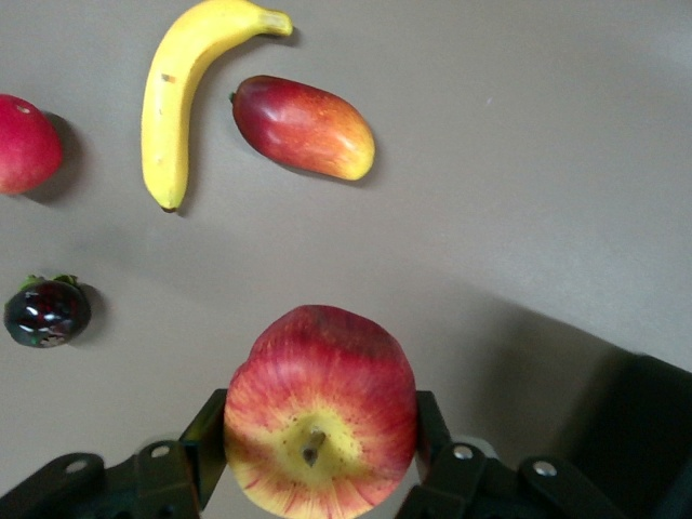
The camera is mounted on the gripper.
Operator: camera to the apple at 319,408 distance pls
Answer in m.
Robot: Maybe 0.128 m.
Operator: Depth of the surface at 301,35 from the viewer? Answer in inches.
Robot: I'd estimate 14.2 in.
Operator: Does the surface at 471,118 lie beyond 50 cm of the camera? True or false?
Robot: false
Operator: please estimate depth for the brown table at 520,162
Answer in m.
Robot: About 0.370 m from the camera.
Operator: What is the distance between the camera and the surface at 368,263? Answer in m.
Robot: It's roughly 0.385 m from the lens.
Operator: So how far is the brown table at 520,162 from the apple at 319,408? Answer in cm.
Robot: Close to 31.9 cm.
